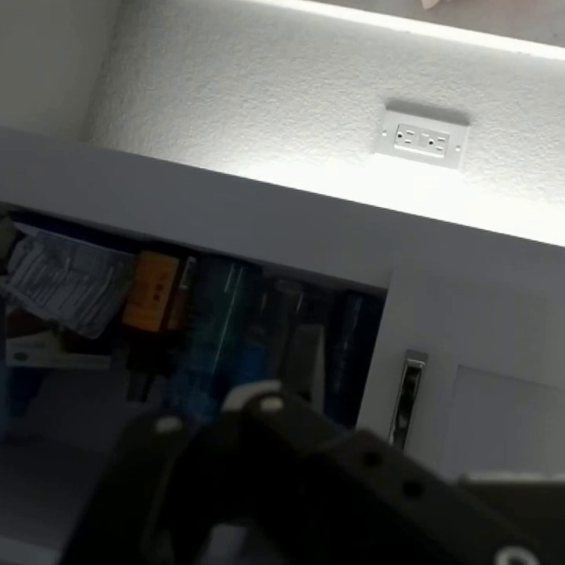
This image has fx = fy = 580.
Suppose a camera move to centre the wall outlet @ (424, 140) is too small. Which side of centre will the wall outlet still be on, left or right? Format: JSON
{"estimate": "right"}
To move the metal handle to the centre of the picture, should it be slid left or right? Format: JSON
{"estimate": "left"}
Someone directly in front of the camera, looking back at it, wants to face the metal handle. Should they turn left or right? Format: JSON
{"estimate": "left"}
